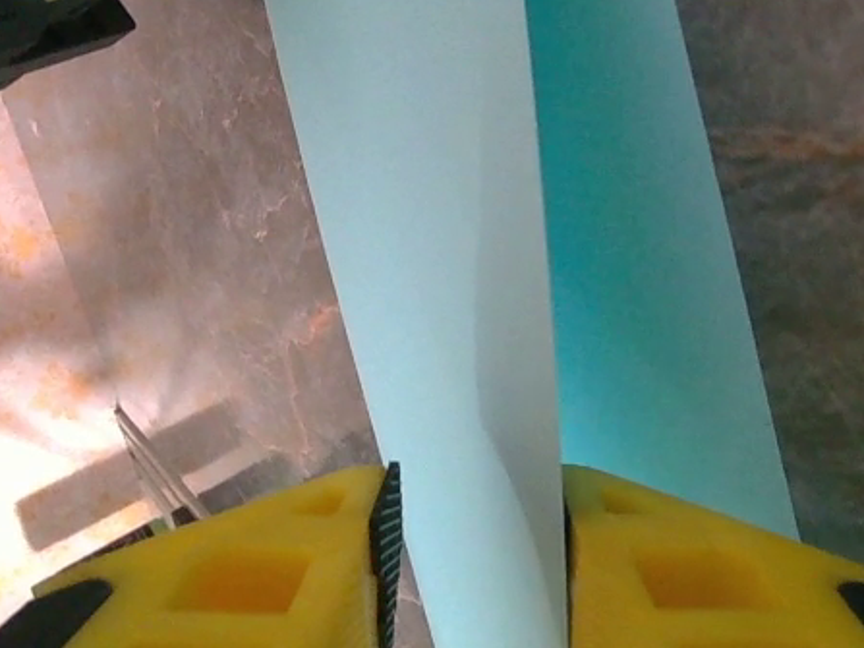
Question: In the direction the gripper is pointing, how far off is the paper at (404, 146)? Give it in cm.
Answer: The paper at (404, 146) is 5.2 cm ahead.

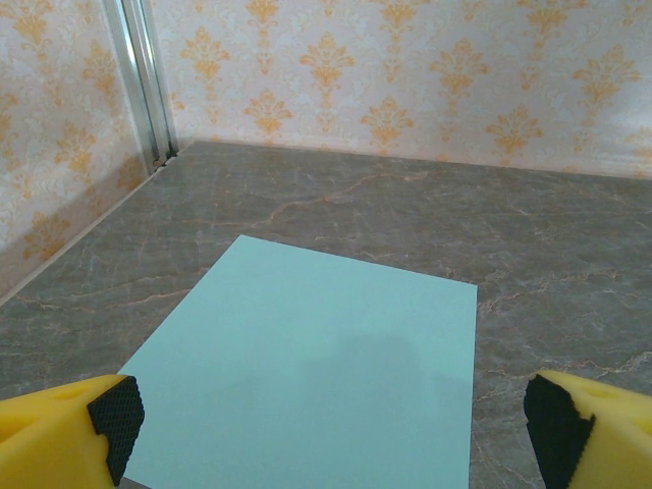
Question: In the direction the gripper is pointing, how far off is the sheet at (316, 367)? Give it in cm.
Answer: The sheet at (316, 367) is 10.7 cm ahead.

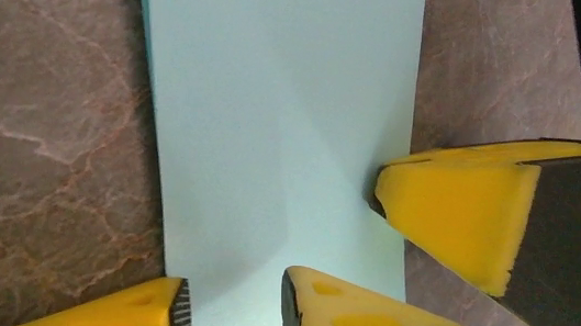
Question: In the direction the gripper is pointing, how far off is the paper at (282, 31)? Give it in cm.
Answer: The paper at (282, 31) is 3.4 cm ahead.

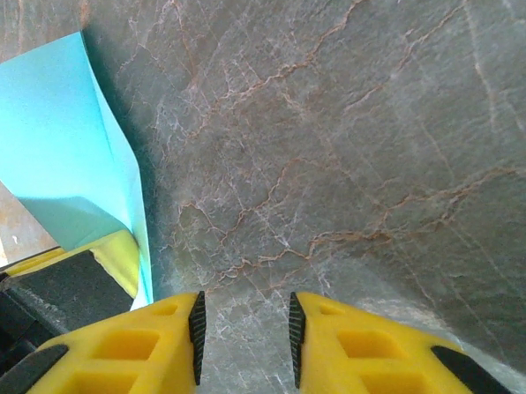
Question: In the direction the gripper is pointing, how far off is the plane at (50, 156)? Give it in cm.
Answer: The plane at (50, 156) is 10.9 cm ahead.

